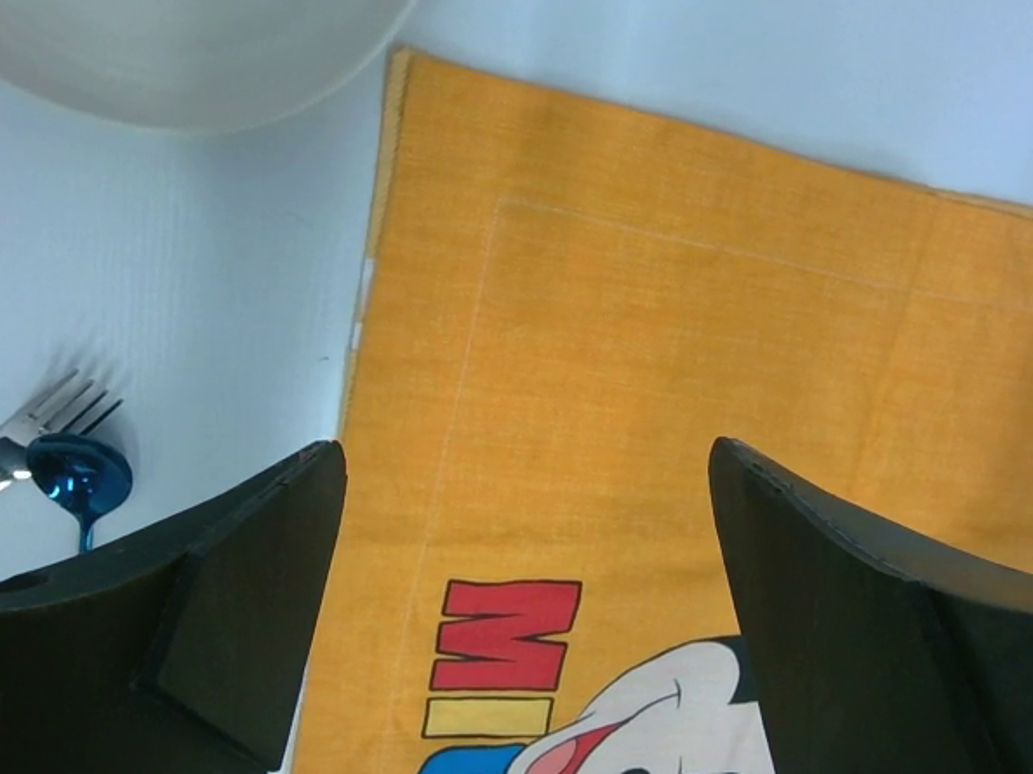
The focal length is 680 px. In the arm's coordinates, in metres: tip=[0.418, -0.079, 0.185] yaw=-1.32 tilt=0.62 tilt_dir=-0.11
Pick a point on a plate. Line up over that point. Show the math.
Plate: pixel (207, 42)
Spot straight below the gripper: (438, 311)
Gap right in the picture ≈ -0.082 m
Gap up in the picture ≈ 0.108 m
Picture right, in the arm's axes = (cos(yaw), sin(yaw)) = (cos(-1.32), sin(-1.32)) = (0.248, -0.969)
Picture up, in the arm's axes = (-sin(yaw), cos(yaw)) = (0.969, 0.248)
Move = gap right × picture right + gap up × picture up = -0.082 × (0.248, -0.969) + 0.108 × (0.969, 0.248) = (0.084, 0.106) m
Target = tip + move = (0.418, -0.079) + (0.084, 0.106) = (0.502, 0.027) m
Length of the move = √(0.084² + 0.106²) = 0.135 m
Lined up to begin with (within 0.02 m)? 0.135 ≥ 0.02, so no
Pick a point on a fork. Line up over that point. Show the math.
Fork: pixel (72, 407)
Spot straight below the gripper: (438, 311)
Gap right in the picture ≈ -0.156 m
Gap up in the picture ≈ -0.032 m
Picture right, in the arm's axes = (cos(yaw), sin(yaw)) = (cos(-1.32), sin(-1.32)) = (0.248, -0.969)
Picture up, in the arm's axes = (-sin(yaw), cos(yaw)) = (0.969, 0.248)
Move = gap right × picture right + gap up × picture up = -0.156 × (0.248, -0.969) + (-0.032) × (0.969, 0.248) = (-0.070, 0.143) m
Target = tip + move = (0.418, -0.079) + (-0.070, 0.143) = (0.348, 0.064) m
Length of the move = √((-0.070)² + 0.143²) = 0.159 m
Lined up to begin with (within 0.02 m)? 0.159 ≥ 0.02, so no
